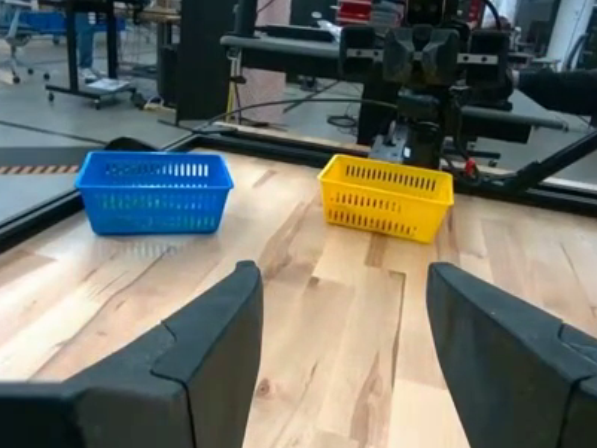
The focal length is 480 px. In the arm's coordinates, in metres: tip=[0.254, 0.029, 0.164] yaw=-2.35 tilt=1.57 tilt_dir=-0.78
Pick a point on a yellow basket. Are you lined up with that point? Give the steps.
Yellow basket: at (386, 198)
Going straight down, the gripper lands: below the picture
Error right in the picture ≈ 0.095 m
Error up in the picture ≈ 0.405 m
Picture right, in the arm's axes = (cos(yaw), sin(yaw)) = (cos(-2.35), sin(-2.35)) = (-0.703, -0.711)
Picture up, in the arm's axes = (-sin(yaw), cos(yaw)) = (0.711, -0.703)
Move = error right * picture right + error up * picture up = 0.095 * (-0.703, -0.711) + 0.405 * (0.711, -0.703) = (0.221, -0.352) m
Target = tip + move = (0.254, 0.029) + (0.221, -0.352) = (0.475, -0.323) m
Length of the move = sqrt(0.221^2 + (-0.352)^2) = 0.416 m
Lined up (within 0.02 m)? 0.416 >= 0.02, so no
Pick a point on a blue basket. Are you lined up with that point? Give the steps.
Blue basket: at (152, 192)
Going straight down, the gripper lands: below the picture
Error right in the picture ≈ -0.146 m
Error up in the picture ≈ 0.347 m
Picture right, in the arm's axes = (cos(yaw), sin(yaw)) = (cos(-2.35), sin(-2.35)) = (-0.703, -0.711)
Picture up, in the arm's axes = (-sin(yaw), cos(yaw)) = (0.711, -0.703)
Move = error right * picture right + error up * picture up = -0.146 * (-0.703, -0.711) + 0.347 * (0.711, -0.703) = (0.349, -0.140) m
Target = tip + move = (0.254, 0.029) + (0.349, -0.140) = (0.603, -0.111) m
Length of the move = sqrt(0.349^2 + (-0.140)^2) = 0.376 m
Lined up (within 0.02 m)? 0.376 >= 0.02, so no
